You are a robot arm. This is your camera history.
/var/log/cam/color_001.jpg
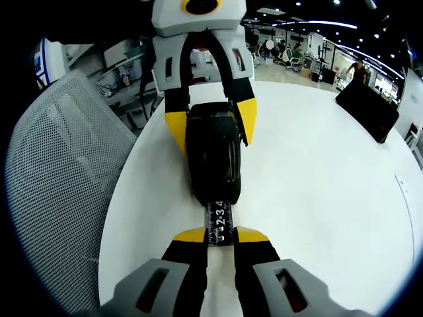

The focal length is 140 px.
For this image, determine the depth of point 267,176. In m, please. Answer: about 0.164 m
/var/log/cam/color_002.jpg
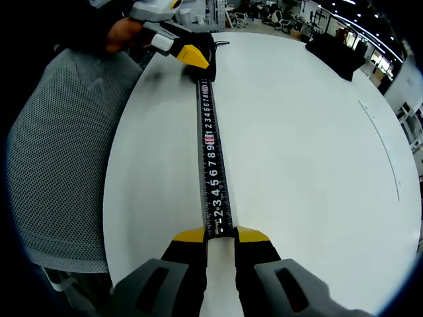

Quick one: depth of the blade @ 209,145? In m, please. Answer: about 0.151 m
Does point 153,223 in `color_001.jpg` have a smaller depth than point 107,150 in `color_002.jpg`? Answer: yep
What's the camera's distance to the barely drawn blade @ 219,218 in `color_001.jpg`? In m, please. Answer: about 0.121 m
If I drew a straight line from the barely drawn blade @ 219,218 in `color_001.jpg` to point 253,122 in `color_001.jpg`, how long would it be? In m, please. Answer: about 0.098 m
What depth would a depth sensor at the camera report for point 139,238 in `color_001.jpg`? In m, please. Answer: about 0.121 m
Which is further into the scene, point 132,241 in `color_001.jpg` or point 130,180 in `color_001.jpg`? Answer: point 130,180 in `color_001.jpg`
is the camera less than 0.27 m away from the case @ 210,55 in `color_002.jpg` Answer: yep
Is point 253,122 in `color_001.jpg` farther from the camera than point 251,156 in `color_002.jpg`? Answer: nope
